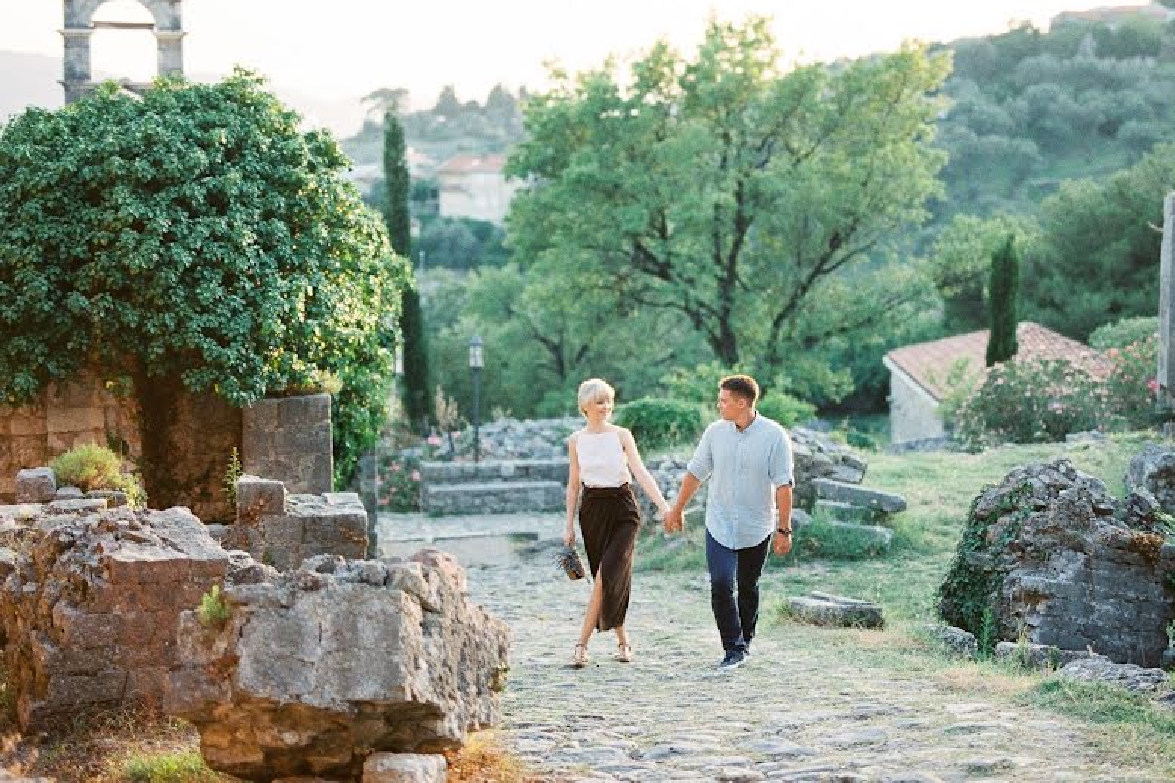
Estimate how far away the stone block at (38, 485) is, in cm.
994.5
